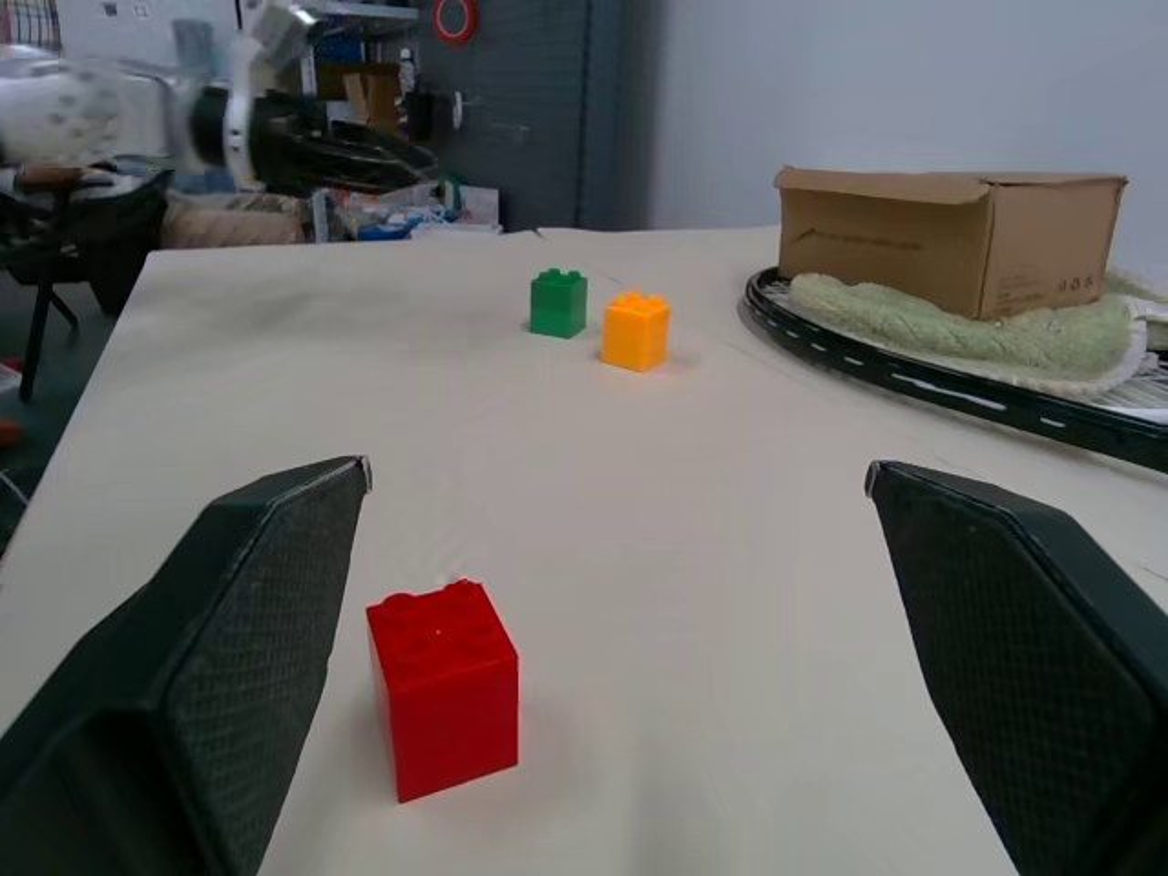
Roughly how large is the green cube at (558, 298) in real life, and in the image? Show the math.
Actual size ≈ 4.4 cm
Endpoints: (557, 336), (560, 272)
Size in pixels = √((560 − 557)² + (336 − 272)²) = 64 px
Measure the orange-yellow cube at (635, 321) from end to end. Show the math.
Actual size ≈ 5.0 cm
Endpoints: (632, 369), (638, 290)
Size in pixels = √((638 − 632)² + (369 − 290)²) = 79 px
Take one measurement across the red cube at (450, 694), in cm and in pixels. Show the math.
Actual size ≈ 4.7 cm
Endpoints: (429, 593), (469, 780)
Size in pixels = √((469 − 429)² + (780 − 593)²) = 191 px
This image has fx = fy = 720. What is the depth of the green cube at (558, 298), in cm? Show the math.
Depth = focal length × actual size / size in pixels = 720 × 4.4 / 64 = 49.5 cm
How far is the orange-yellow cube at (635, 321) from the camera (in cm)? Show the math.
Depth = focal length × actual size / size in pixels = 720 × 5.0 / 79 = 45.6 cm
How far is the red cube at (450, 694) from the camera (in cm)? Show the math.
Depth = focal length × actual size / size in pixels = 720 × 4.7 / 191 = 17.7 cm
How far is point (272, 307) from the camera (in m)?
0.517
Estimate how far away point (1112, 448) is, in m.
0.348
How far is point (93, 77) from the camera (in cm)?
39.7
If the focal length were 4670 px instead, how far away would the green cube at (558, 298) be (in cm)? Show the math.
Depth = focal length × actual size / size in pixels = 4670 × 4.4 / 64 = 321.1 cm
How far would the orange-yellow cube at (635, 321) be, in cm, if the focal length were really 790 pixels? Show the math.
Depth = focal length × actual size / size in pixels = 790 × 5.0 / 79 = 50.0 cm
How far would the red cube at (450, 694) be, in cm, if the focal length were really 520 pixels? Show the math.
Depth = focal length × actual size / size in pixels = 520 × 4.7 / 191 = 12.8 cm
